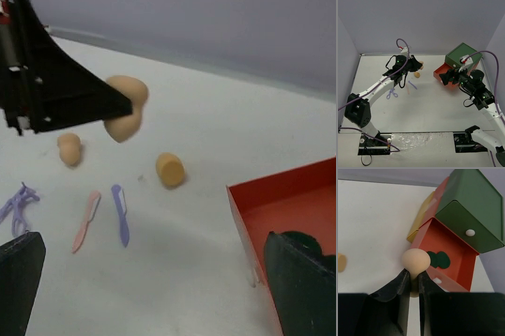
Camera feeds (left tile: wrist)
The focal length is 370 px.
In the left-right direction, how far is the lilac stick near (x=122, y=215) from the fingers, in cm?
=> I need to move sideways to line up with the lilac stick near (x=122, y=215), and the move is 4 cm to the left.
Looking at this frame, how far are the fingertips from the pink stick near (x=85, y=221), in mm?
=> The pink stick near (x=85, y=221) is located 415 mm from the end effector's fingertips.
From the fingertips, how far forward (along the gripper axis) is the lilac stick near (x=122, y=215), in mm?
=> Depth-wise, along the approach, the lilac stick near (x=122, y=215) lies in front of the fingers by 245 mm.
